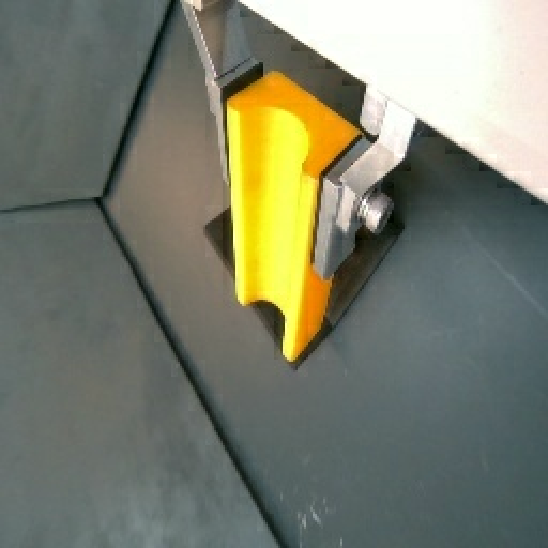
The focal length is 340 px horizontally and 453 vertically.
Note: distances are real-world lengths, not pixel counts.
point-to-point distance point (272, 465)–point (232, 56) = 27 centimetres
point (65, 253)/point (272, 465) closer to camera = point (272, 465)
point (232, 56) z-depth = 13 centimetres
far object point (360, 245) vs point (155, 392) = point (155, 392)
